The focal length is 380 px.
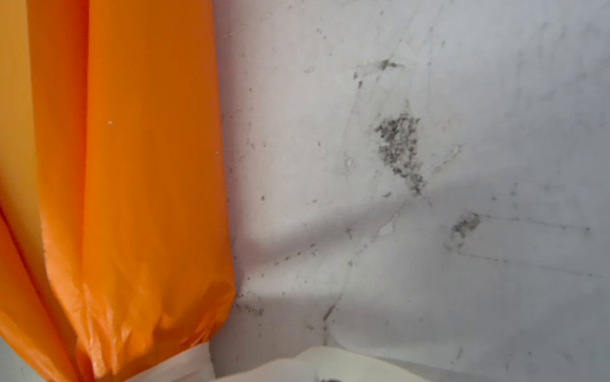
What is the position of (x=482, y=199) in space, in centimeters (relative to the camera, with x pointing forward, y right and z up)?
(11.9, 5.7, -0.3)

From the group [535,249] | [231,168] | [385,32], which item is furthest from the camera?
[231,168]

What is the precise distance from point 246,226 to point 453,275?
0.268 ft

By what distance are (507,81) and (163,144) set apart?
0.112 meters

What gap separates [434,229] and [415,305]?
2.5 centimetres

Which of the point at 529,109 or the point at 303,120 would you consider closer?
the point at 529,109

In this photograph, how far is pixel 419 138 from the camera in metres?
0.129

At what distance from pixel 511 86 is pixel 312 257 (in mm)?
87

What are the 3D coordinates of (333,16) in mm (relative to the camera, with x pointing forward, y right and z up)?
(146, 11, 64)

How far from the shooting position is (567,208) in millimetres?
109

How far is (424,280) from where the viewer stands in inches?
4.94

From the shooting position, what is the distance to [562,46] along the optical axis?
0.112 metres

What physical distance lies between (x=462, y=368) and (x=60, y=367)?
0.129 metres

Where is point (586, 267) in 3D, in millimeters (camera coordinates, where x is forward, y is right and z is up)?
(106, 81, -20)

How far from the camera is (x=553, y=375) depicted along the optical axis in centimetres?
10.8

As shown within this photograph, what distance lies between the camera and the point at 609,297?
0.338ft

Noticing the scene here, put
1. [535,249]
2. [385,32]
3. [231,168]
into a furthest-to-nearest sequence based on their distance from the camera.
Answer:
[231,168], [385,32], [535,249]

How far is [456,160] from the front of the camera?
0.123m

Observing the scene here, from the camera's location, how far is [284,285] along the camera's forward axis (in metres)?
0.148

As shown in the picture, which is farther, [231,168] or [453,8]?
[231,168]

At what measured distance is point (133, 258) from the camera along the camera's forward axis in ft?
0.385

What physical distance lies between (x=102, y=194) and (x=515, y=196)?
4.96 inches

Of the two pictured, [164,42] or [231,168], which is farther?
[231,168]
